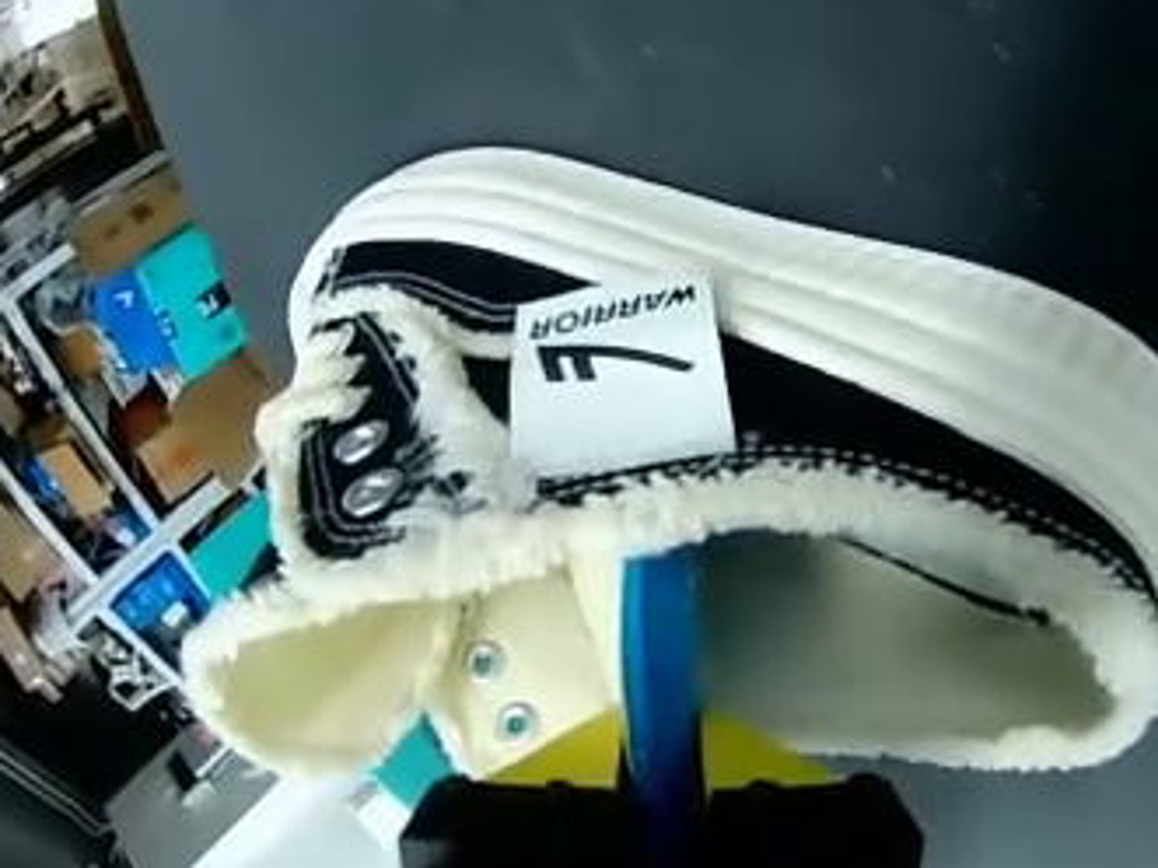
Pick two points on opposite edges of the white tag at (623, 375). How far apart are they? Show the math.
True size ≈ 3.3 cm
Endpoints: (514, 392), (721, 361)
Size in pixels = sqrt((721 - 514)^2 + (392 - 361)^2) = 209 px
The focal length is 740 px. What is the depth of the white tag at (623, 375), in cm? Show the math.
Depth = focal length * true size / size in pixels = 740 * 3.3 / 209 = 11.7 cm
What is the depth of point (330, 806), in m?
3.04
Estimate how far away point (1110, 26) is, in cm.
7.5
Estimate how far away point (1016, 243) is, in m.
0.11
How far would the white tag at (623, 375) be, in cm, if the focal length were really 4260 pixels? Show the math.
Depth = focal length * true size / size in pixels = 4260 * 3.3 / 209 = 67.3 cm
